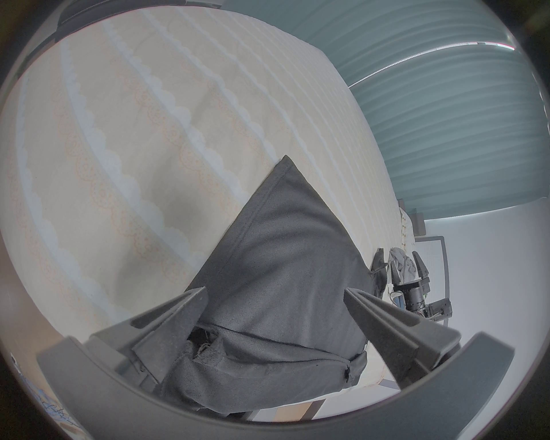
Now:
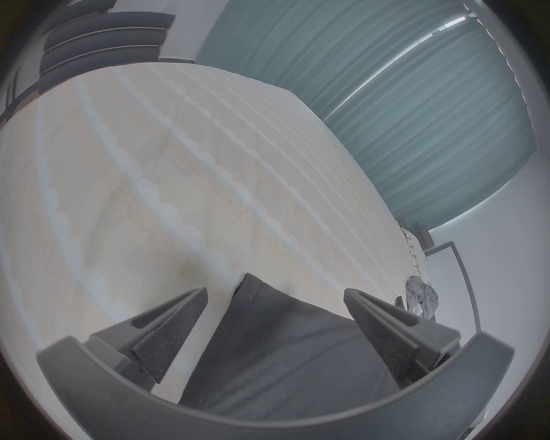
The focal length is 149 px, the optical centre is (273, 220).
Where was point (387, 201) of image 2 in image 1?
[393, 180]
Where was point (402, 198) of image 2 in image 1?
[407, 181]
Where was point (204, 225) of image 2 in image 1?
[263, 126]
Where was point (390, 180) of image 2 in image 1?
[400, 161]
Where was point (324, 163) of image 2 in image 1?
[342, 121]
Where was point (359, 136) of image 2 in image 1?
[381, 111]
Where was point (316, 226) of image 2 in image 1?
[329, 158]
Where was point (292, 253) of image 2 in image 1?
[311, 165]
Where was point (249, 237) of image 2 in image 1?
[288, 143]
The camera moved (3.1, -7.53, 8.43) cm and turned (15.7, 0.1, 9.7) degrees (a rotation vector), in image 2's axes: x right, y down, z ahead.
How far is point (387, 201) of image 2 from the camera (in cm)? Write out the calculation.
Match in image 1: (393, 180)
Lens distortion: too large to triangulate
Depth: about 133.6 cm
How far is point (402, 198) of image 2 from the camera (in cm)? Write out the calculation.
Match in image 1: (407, 181)
Lens distortion: too large to triangulate
Depth: about 125.0 cm
